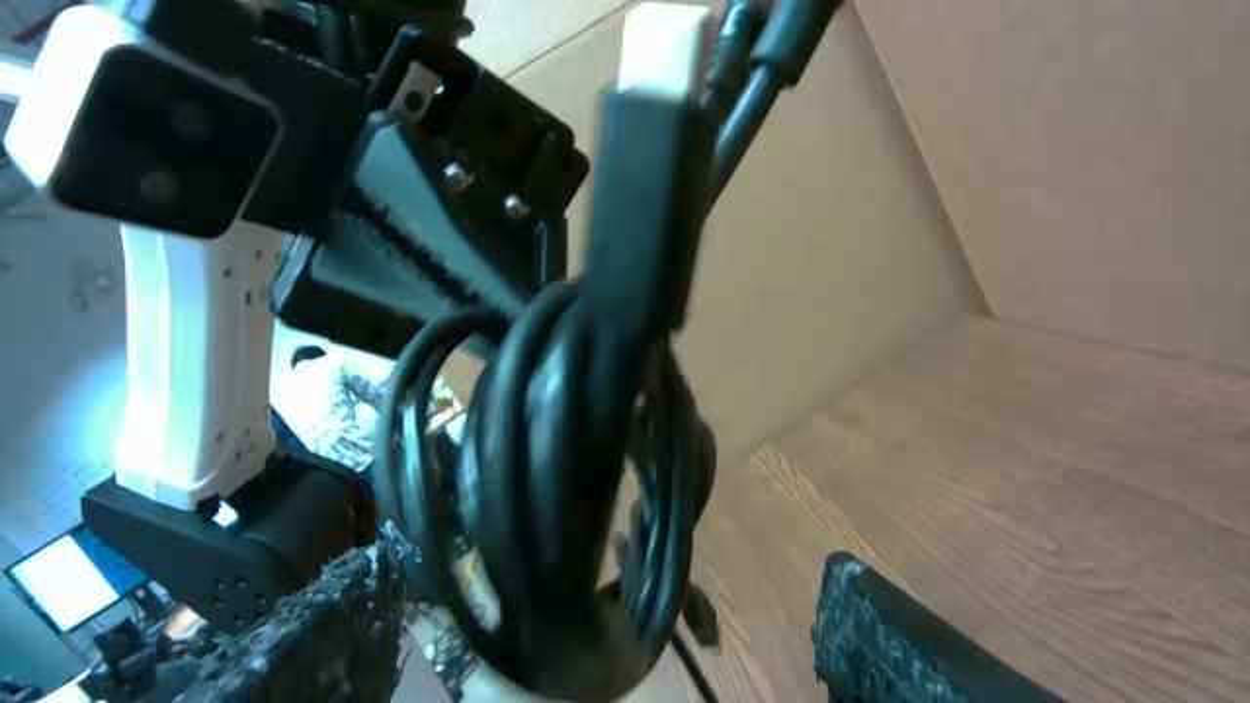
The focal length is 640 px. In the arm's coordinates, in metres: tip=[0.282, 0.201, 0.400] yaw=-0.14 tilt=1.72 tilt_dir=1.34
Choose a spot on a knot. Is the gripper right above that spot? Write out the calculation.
Knot: at (569, 450)
Where the gripper would land: (618, 581)
Gap right in the picture ≈ 0.006 m, after correcting for the viewing angle (in raw pixels, the point is left of the landing spot)
Gap up in the picture ≈ -0.003 m
Picture right, in the arm's axes = (cos(yaw), sin(yaw)) = (cos(-0.14), sin(-0.14)) = (0.990, -0.140)
Picture up, in the arm's axes = (-sin(yaw), cos(yaw)) = (0.140, 0.990)
Move = gap right × picture right + gap up × picture up = 0.006 × (0.990, -0.140) + (-0.003) × (0.140, 0.990) = (0.006, -0.004) m
New position = tip + move = (0.282, 0.201) + (0.006, -0.004) = (0.288, 0.197) m
Length of the move = √(0.006² + (-0.004)²) = 0.007 m
Lined up (within 0.02 m)? 0.007 < 0.02, so yes
